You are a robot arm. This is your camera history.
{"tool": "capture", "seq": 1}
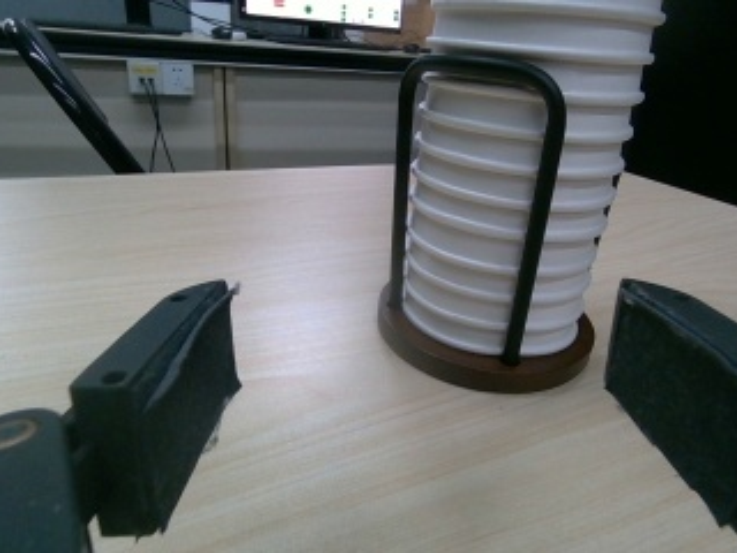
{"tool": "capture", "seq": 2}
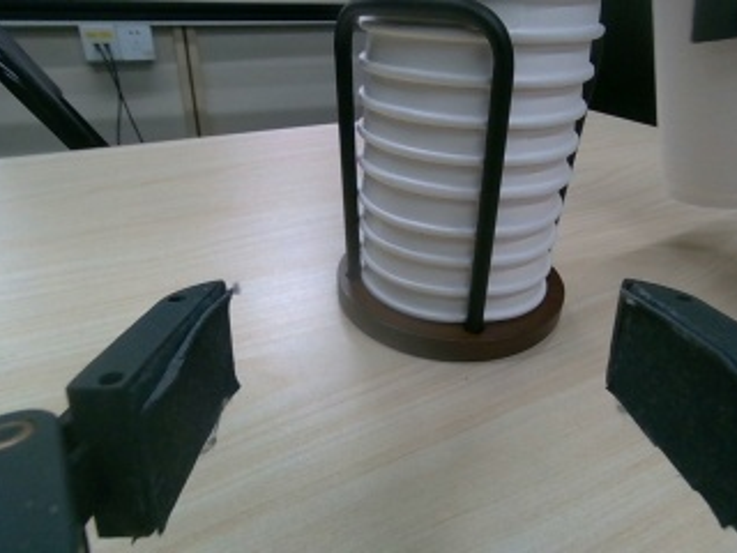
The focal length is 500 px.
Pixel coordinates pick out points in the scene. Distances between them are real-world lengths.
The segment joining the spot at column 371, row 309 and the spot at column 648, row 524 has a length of 4.7 inches.
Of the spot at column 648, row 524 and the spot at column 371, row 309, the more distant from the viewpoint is the spot at column 371, row 309.
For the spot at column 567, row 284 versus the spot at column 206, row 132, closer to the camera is the spot at column 567, row 284.
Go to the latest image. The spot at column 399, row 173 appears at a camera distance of 7.2 inches.
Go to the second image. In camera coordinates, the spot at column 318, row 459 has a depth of 6.3 inches.
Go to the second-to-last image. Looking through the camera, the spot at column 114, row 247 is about 12.4 inches away.
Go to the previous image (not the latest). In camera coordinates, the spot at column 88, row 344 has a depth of 8.8 inches.
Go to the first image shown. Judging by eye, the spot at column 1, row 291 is 10.1 inches from the camera.
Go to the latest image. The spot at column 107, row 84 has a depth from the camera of 53.3 inches.
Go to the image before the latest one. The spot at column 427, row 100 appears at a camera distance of 8.2 inches.
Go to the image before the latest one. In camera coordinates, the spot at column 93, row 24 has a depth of 57.4 inches.
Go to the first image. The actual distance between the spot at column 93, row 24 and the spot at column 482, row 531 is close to 69.1 inches.
